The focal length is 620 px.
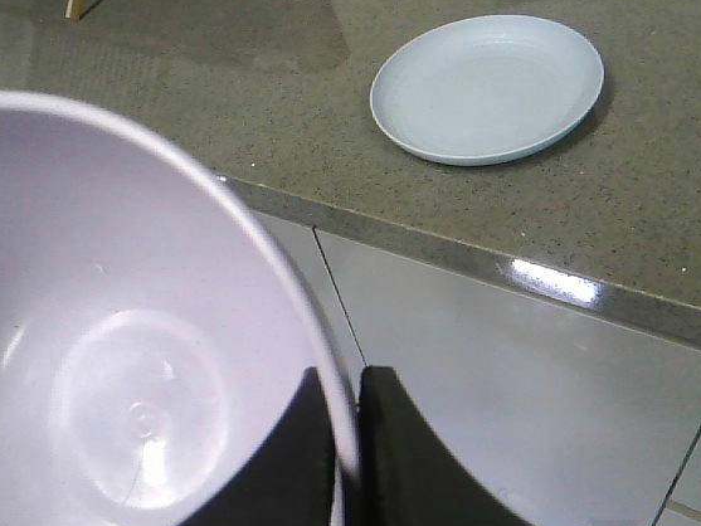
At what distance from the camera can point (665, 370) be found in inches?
21.02

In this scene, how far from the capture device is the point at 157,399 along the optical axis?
16.1cm

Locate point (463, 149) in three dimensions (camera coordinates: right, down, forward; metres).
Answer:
(0.109, -0.110, 0.600)

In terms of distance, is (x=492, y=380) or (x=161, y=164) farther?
(x=492, y=380)

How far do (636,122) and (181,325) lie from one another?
54.5 centimetres

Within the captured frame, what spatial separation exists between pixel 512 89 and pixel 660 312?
27.9cm

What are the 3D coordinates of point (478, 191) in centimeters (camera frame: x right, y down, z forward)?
(11.8, -6.5, 57.2)

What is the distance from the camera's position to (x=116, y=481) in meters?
0.163

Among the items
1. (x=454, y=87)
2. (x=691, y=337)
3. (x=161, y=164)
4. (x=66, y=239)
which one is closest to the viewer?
(x=161, y=164)

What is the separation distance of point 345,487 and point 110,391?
90 mm

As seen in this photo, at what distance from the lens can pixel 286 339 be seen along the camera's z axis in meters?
0.139

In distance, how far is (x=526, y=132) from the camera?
59.4 cm

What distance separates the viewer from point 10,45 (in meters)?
0.984

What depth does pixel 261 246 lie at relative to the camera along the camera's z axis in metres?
0.116

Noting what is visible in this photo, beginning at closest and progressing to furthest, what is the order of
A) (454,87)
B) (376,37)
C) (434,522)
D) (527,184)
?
(434,522)
(527,184)
(454,87)
(376,37)

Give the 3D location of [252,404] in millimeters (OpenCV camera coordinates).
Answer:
(-24, 34, 152)

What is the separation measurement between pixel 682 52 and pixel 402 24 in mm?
319

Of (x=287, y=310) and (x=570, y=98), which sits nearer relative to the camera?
(x=287, y=310)

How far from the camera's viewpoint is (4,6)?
109.0 centimetres

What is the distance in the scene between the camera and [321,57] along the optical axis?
30.39 inches

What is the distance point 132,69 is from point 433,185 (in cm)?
49.8

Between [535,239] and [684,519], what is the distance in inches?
17.14

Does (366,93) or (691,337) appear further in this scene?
(366,93)
